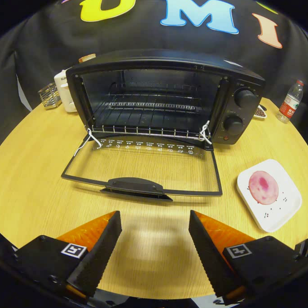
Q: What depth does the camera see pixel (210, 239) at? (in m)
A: Looking through the camera, pixel (210, 239) is about 0.08 meters away.
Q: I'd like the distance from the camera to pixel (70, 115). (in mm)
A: From the lens, pixel (70, 115) is about 422 millimeters away.
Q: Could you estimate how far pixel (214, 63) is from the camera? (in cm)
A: Relative to the camera, pixel (214, 63) sits at a depth of 17 centimeters.
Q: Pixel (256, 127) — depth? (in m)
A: Seen from the camera, pixel (256, 127) lies at a depth of 0.37 meters.
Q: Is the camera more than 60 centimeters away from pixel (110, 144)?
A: No
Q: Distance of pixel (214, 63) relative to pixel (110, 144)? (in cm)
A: Measured point to point, pixel (110, 144) and pixel (214, 63) are 29 centimeters apart.
